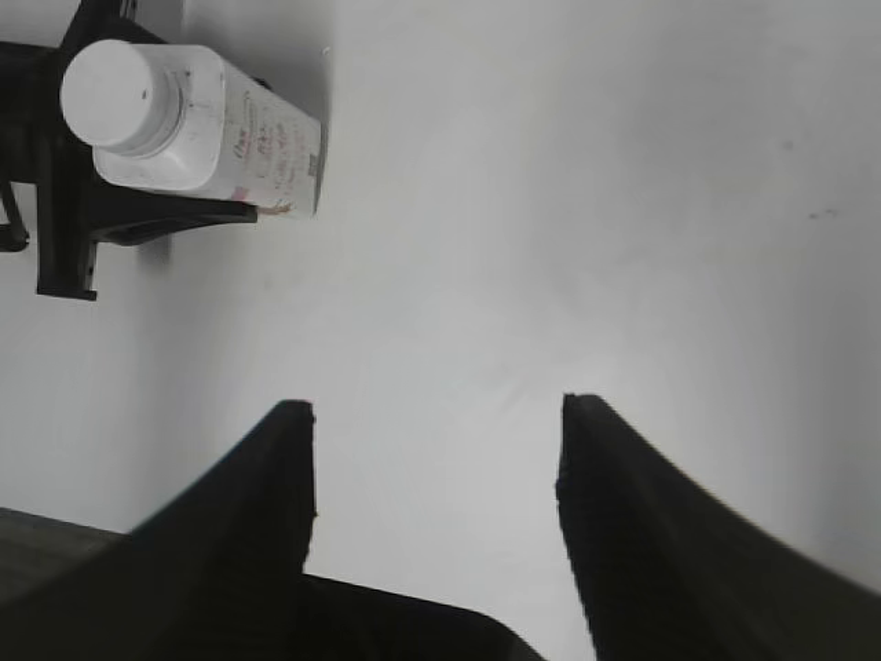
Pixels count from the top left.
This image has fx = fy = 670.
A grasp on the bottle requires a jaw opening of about 5.7 centimeters.
